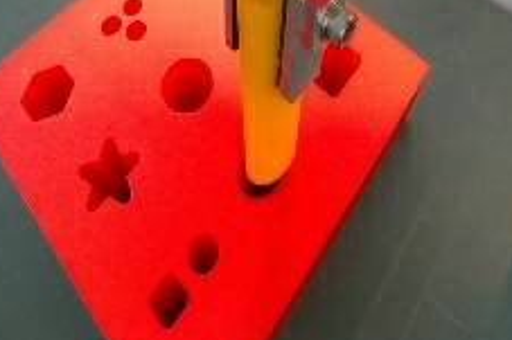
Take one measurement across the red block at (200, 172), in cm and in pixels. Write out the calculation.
True size ≈ 23.3 cm
Edges: (18, 52), (323, 253)
Apparent size = sqrt((323 - 18)^2 + (253 - 52)^2) = 365 px
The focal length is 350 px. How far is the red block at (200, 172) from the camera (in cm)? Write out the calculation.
Distance = focal length * true size / apparent size = 350 * 23.3 / 365 = 22.3 cm
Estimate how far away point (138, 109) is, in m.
0.231
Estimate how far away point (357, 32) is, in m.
0.254
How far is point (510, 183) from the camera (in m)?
0.259
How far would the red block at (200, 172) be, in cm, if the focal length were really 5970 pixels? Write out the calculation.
Distance = focal length * true size / apparent size = 5970 * 23.3 / 365 = 381.1 cm
